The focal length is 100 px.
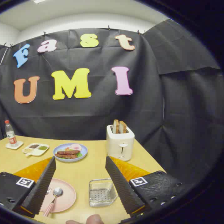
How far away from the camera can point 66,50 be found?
709mm

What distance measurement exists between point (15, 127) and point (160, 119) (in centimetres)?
145.3

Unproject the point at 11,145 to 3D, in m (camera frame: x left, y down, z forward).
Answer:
(0.638, 0.266, 0.373)

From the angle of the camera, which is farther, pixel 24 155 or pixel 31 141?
pixel 31 141

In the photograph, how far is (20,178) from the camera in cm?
3.9

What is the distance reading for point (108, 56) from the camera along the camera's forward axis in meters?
0.817

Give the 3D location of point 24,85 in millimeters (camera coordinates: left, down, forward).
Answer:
(778, -303, 629)

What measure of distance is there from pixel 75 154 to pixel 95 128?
1.260 feet

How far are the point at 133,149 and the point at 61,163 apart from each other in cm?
41.7

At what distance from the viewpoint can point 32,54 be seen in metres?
0.607

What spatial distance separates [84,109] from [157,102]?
0.694 m

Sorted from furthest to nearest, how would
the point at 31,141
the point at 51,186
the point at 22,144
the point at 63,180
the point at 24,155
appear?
the point at 31,141 > the point at 22,144 > the point at 24,155 > the point at 63,180 > the point at 51,186

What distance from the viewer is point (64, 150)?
502 millimetres

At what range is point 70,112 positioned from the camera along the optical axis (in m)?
0.768

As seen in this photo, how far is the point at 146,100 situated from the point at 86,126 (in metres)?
0.606

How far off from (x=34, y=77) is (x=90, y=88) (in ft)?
1.791

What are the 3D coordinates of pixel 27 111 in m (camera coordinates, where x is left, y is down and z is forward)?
(0.739, -0.007, 0.660)

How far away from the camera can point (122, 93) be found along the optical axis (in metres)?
0.856

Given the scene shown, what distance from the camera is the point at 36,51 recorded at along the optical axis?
2.025ft

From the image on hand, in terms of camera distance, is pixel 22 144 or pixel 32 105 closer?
pixel 22 144

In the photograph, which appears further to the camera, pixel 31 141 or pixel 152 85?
pixel 152 85

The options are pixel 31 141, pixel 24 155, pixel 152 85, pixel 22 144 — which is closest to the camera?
pixel 24 155

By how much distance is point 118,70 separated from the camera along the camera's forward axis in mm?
840
